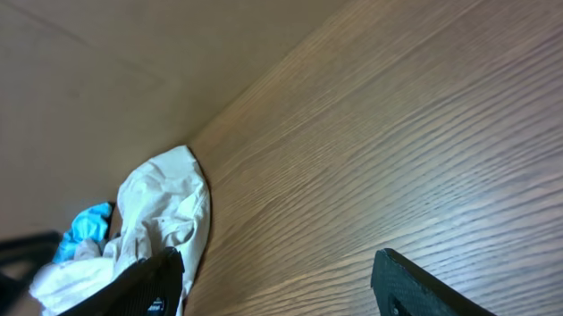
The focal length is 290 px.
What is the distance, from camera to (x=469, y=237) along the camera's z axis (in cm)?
29.0

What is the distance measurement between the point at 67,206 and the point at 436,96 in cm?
88.5

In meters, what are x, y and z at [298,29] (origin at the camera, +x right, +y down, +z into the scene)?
(0.030, -0.232, 0.519)

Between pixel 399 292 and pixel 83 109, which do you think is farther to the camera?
pixel 83 109

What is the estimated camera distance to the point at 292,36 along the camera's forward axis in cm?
52.8

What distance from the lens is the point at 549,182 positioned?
266 mm

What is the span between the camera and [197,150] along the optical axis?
2.119 feet

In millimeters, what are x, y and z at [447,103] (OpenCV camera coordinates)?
(196, -64, 344)

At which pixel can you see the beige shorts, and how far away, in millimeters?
(168, 207), 566 millimeters

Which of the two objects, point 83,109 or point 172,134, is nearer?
point 83,109

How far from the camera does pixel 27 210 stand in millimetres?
721

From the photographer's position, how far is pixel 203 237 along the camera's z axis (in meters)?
0.52

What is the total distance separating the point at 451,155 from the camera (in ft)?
1.06

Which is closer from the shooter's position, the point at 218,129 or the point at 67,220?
the point at 218,129

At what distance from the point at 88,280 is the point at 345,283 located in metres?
0.62

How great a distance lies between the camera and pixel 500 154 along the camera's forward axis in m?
0.29

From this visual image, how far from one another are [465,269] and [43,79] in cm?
63.1

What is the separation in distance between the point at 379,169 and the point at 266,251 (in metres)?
0.21
